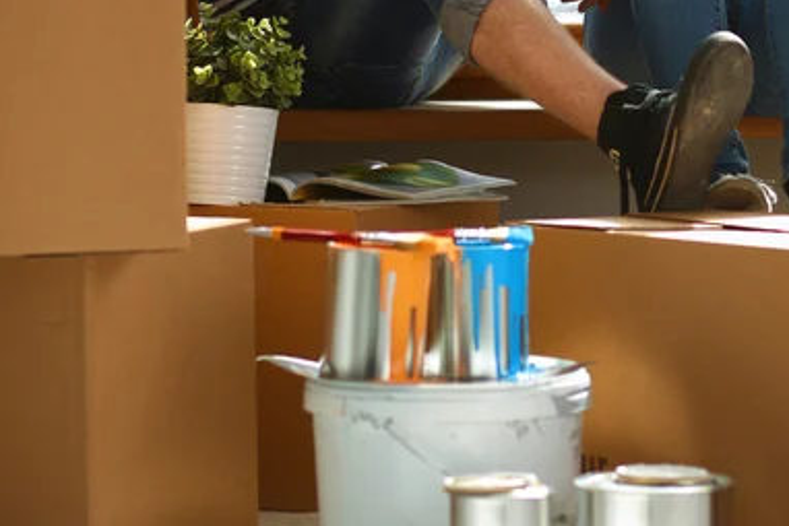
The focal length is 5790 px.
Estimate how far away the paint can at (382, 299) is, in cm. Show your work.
Edges: (391, 232), (391, 383)
Physical span ~ 15.0 cm
Span in pixels = 383 - 232 = 151 px
Distance = focal length * physical span / span in pixels = 5790 * 15.0 / 151 = 575.2 cm
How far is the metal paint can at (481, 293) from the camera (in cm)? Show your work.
Edges: (488, 228), (483, 380)
Physical span ~ 15.2 cm
Span in pixels = sqrt((488 - 483)**2 + (380 - 228)**2) = 152 px
Distance = focal length * physical span / span in pixels = 5790 * 15.2 / 152 = 579.0 cm
